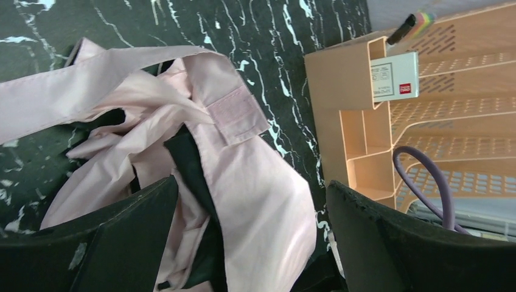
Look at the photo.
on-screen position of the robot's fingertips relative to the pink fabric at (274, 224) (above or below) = above
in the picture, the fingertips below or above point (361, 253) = above
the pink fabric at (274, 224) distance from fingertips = 3.0 centimetres
